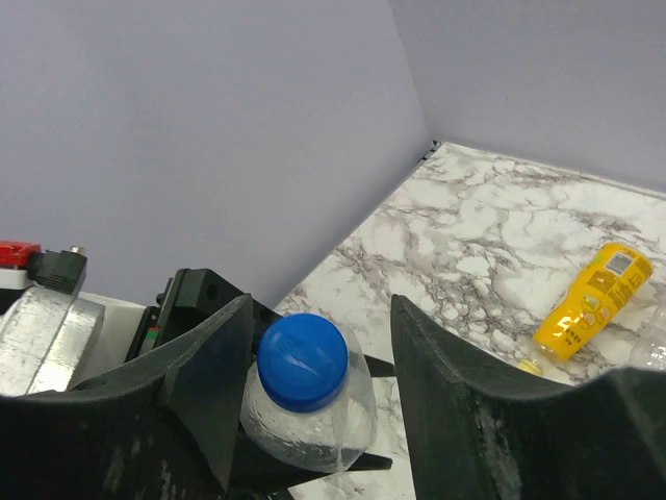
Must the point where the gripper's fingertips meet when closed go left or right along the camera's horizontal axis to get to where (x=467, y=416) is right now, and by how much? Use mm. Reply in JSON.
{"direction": "right", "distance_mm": 25}

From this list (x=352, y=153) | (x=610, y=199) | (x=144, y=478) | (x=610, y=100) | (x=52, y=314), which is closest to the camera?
(x=144, y=478)

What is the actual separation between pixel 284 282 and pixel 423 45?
0.544 meters

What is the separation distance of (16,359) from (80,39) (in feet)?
1.744

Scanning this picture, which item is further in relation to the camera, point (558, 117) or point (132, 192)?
point (558, 117)

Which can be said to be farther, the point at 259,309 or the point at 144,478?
the point at 259,309

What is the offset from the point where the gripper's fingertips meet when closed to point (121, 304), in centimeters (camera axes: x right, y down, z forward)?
(-8.8, 0.3, 2.7)

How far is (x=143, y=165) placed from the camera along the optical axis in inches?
23.65

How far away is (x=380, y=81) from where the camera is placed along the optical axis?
81.7cm

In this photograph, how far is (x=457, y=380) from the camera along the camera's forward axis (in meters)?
0.072

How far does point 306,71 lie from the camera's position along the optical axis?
0.708 m

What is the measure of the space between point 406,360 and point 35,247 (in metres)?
0.132

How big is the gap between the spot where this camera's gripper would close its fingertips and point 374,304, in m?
0.587

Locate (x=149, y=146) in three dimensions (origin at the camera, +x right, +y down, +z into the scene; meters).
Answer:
(-0.275, -0.157, 0.596)

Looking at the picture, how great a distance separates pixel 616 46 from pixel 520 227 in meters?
0.290

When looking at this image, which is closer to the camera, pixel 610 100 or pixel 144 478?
pixel 144 478

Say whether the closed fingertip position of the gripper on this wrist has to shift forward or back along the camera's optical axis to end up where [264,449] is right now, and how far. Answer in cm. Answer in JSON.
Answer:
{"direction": "forward", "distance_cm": 2.4}

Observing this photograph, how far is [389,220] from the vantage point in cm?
84.5

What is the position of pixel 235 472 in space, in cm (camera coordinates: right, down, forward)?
(-4.4, 9.6, 17.6)

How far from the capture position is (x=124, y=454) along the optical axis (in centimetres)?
6.2

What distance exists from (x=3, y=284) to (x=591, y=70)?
71.8 cm

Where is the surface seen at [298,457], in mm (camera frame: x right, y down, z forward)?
(-16, 85, 168)

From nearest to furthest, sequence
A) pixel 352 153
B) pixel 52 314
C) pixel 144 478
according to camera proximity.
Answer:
pixel 144 478 → pixel 52 314 → pixel 352 153

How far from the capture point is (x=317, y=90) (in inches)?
28.94

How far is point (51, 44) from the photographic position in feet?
1.593

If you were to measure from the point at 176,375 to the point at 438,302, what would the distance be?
631 millimetres

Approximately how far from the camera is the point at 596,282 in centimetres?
52.2
